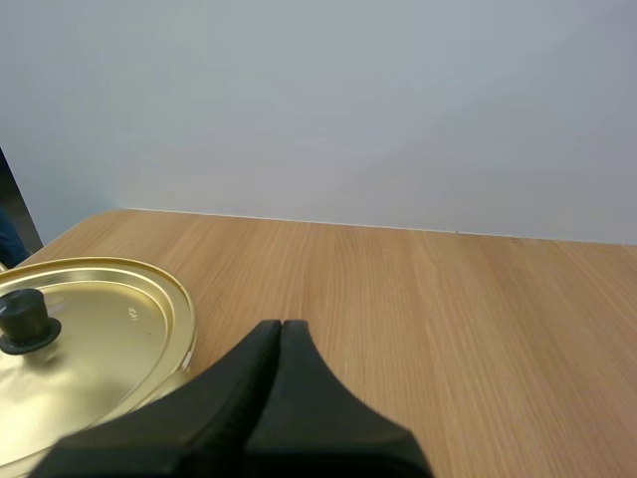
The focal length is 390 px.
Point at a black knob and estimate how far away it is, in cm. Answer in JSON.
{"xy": [24, 321], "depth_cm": 20.3}
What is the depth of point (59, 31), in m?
0.42
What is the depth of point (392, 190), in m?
0.48
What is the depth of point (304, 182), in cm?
48.7
